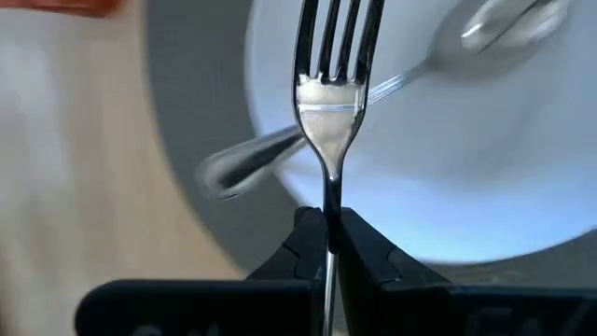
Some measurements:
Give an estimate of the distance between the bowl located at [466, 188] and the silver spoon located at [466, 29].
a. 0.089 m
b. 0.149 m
a.
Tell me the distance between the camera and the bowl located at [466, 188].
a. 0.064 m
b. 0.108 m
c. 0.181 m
c.
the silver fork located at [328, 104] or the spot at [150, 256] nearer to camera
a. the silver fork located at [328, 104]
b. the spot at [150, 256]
a.
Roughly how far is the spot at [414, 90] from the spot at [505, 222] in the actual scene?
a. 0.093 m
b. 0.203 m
a.
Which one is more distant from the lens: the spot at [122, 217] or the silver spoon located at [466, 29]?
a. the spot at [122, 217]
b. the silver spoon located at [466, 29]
a.
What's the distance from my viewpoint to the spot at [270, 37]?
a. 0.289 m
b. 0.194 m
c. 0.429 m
b.
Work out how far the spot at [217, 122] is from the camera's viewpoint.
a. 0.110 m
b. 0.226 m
b.
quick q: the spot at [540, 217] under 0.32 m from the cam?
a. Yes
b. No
a.
